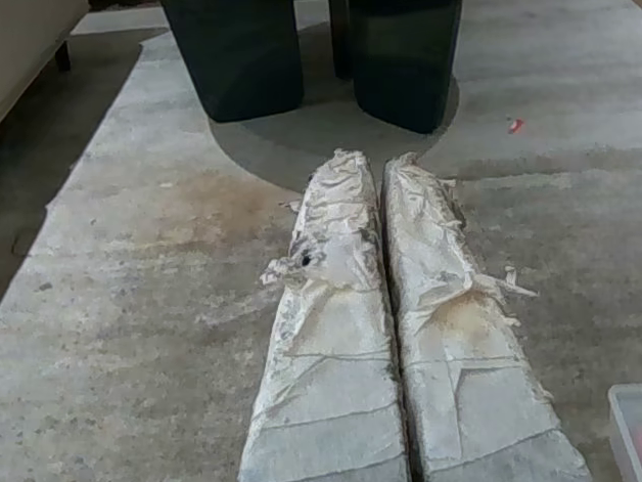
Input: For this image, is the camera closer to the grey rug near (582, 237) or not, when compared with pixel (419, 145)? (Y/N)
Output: Y
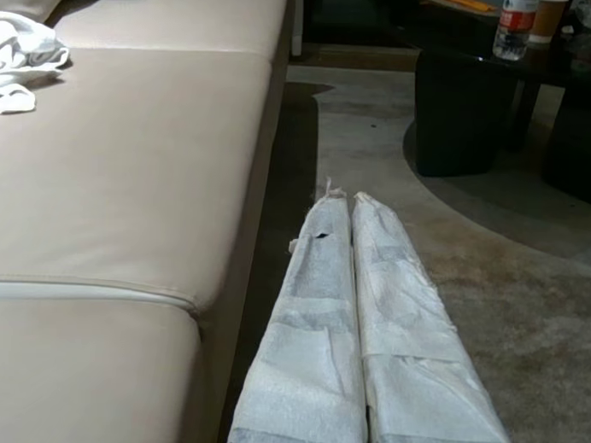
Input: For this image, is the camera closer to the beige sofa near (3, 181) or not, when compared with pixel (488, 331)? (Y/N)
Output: Y
